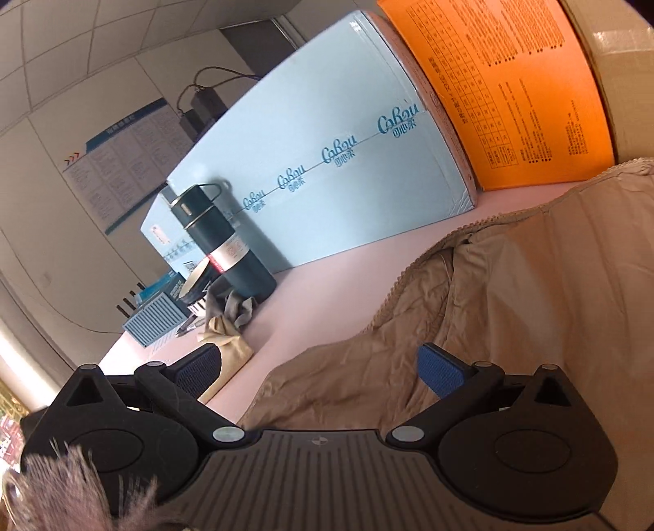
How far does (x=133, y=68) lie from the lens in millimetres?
2005

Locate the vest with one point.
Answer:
[511,294]

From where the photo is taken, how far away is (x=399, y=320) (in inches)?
9.26

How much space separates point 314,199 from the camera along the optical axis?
42.8cm

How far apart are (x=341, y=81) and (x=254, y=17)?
404.2 centimetres

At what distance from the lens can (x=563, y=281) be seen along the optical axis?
6.10 inches

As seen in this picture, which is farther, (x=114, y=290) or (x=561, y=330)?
(x=114, y=290)

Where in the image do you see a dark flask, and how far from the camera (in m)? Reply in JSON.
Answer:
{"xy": [223, 241], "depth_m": 0.471}

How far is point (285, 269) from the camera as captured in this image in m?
0.561

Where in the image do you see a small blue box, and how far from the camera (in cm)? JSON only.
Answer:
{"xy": [155, 323], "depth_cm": 71.9}

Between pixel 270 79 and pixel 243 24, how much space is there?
392.8cm

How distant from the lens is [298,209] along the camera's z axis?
45.1 centimetres

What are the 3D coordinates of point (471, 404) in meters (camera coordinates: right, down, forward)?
(0.040, 0.034, 0.067)

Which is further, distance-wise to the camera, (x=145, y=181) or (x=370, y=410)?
(x=145, y=181)

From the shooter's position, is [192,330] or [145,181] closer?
[192,330]

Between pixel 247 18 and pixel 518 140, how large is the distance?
406.6cm

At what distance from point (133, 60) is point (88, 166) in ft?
3.945

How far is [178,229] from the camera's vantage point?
2.235 ft

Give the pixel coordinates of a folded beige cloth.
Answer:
(225, 351)

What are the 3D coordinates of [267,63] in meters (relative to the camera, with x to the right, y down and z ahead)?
(-0.613, -2.543, 3.034)

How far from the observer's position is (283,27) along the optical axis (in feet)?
10.424
